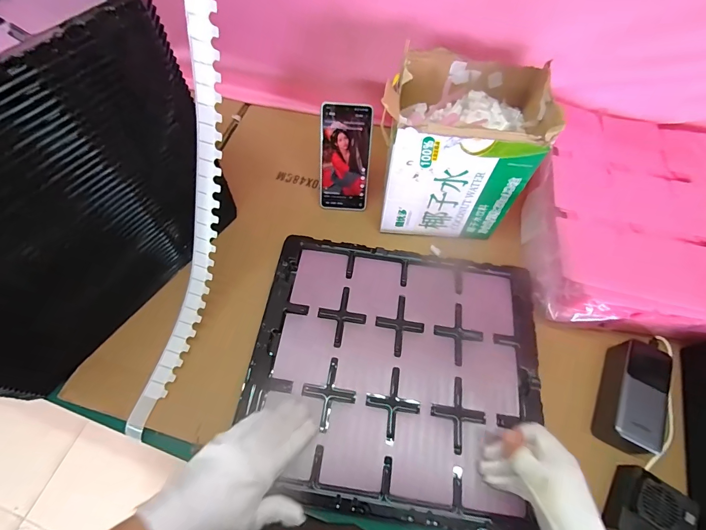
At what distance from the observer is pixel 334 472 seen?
409 millimetres

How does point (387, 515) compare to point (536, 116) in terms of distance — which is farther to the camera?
point (536, 116)

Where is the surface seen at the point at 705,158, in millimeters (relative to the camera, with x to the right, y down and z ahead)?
(495, -149, 499)

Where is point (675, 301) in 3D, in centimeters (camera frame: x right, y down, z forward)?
(36.8, 4.2, 40.7)

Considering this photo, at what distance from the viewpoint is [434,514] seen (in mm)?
389

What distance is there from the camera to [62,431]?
3.479 feet

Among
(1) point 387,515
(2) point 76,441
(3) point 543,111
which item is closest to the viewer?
(1) point 387,515

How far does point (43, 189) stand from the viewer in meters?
0.326

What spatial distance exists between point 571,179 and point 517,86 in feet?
0.489

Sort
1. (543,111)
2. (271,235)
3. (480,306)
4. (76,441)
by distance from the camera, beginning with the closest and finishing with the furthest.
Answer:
1. (543,111)
2. (480,306)
3. (271,235)
4. (76,441)

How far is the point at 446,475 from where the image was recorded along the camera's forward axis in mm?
409

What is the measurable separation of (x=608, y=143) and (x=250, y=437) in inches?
24.33

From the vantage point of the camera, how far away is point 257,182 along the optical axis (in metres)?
0.626

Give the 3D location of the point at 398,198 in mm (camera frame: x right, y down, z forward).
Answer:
(65, -95, 508)

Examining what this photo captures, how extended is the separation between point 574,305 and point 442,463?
0.265 metres

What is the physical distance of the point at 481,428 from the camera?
43.4 centimetres

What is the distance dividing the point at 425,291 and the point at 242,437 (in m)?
0.302

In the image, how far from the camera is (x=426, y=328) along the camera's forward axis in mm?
494

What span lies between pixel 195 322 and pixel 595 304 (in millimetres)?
524

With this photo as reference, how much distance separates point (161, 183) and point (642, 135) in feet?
2.234

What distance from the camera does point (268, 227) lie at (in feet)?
1.959

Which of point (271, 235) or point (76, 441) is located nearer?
point (271, 235)

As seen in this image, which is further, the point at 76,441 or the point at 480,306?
the point at 76,441
